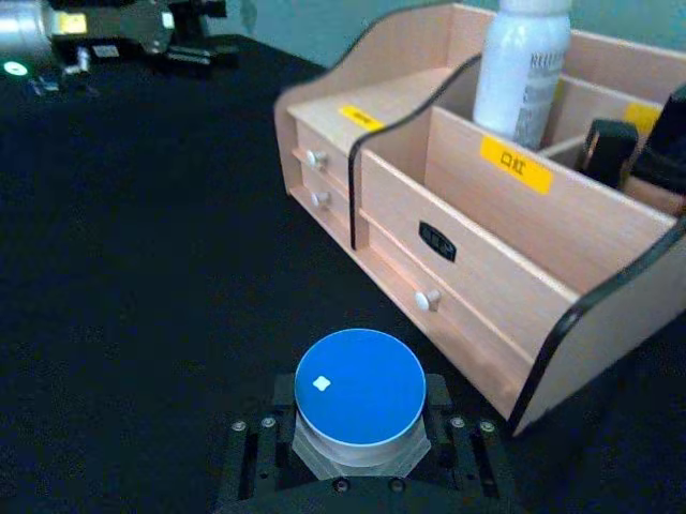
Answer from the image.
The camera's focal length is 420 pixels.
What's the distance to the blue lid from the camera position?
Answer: about 15.0 centimetres
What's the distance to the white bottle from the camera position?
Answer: about 21.7 centimetres
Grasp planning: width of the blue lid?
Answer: about 4.6 centimetres
